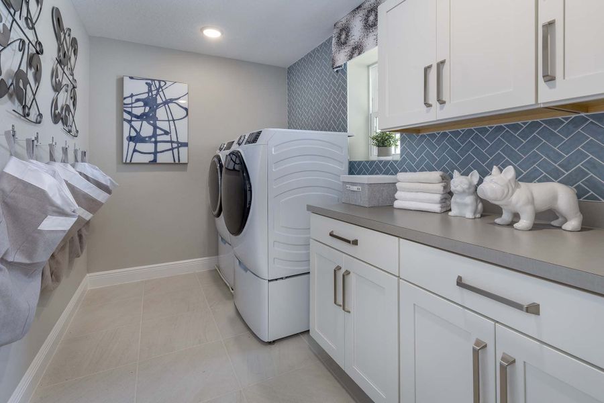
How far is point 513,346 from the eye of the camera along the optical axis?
0.76 metres

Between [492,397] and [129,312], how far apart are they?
243 cm

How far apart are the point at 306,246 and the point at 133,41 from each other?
259cm

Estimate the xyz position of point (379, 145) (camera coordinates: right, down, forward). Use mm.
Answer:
(546, -395, 2092)

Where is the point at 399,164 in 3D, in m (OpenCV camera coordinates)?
(0.64, -0.24, 1.93)

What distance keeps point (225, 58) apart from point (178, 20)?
81 cm

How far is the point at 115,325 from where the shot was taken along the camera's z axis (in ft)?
6.98

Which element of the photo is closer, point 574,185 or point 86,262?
point 574,185

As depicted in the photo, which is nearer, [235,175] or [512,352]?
[512,352]

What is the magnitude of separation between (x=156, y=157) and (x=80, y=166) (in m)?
1.20

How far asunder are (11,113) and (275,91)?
8.43 feet

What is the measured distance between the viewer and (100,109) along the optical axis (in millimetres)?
2738

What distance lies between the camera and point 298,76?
10.6 feet

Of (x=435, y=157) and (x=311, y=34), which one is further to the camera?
(x=311, y=34)

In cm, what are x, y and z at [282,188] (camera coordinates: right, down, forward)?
(-12, -8, 184)

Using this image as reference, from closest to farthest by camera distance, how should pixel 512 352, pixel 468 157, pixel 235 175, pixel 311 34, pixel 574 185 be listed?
pixel 512 352 < pixel 574 185 < pixel 468 157 < pixel 235 175 < pixel 311 34

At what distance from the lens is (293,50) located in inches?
117

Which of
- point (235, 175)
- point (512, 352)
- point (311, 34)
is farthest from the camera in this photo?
point (311, 34)

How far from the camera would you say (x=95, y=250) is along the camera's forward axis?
2.78m

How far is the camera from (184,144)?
3.02m

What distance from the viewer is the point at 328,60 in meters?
2.67

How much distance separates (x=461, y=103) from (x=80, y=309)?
2.96 meters

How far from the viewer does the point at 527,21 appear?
3.37 feet
